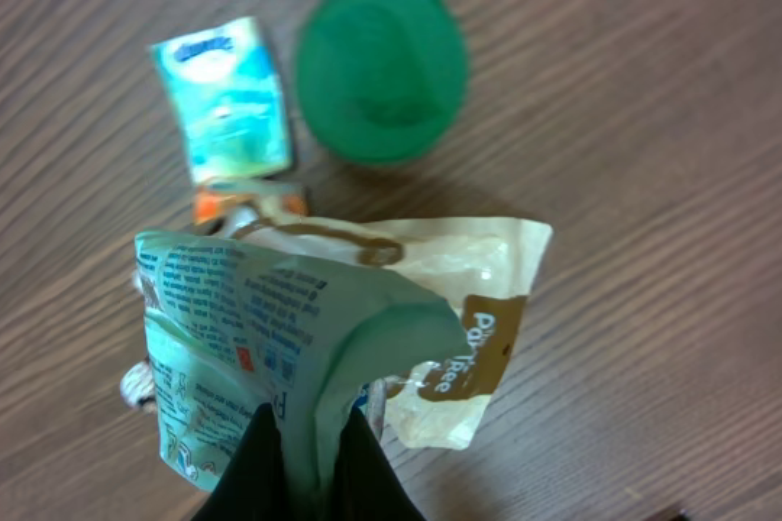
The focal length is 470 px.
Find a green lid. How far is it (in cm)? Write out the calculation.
Pixel: (381, 58)
Edges: (297, 81), (465, 81)
Span in the image = 465 - 297 = 168 px
Real span: about 6.2 cm
Distance = focal length * real span / span in the image = 470 * 6.2 / 168 = 17.3 cm
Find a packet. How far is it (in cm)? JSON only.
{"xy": [262, 337], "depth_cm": 9.2}
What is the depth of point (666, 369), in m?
0.29
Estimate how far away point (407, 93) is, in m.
0.17
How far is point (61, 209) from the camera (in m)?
0.27
